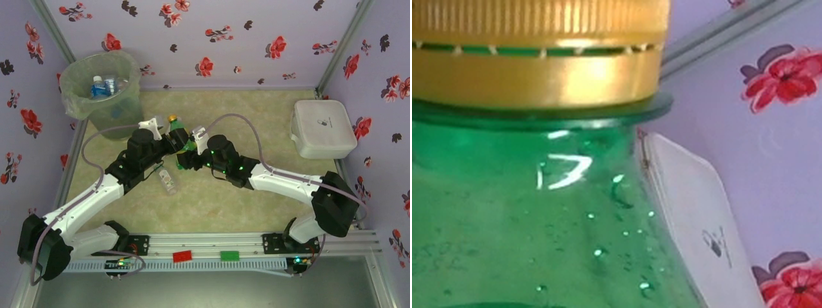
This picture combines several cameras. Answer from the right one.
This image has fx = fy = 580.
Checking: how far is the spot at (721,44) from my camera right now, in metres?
Roughly 0.872 m.

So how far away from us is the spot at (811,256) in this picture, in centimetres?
Estimated at 75.5 cm.

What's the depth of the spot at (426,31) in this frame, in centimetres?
5.9 cm, roughly.

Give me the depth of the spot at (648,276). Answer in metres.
Looks like 0.066 m.

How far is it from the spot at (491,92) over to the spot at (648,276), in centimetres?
It comes to 2.7 cm.

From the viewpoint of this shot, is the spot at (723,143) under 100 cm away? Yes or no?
yes

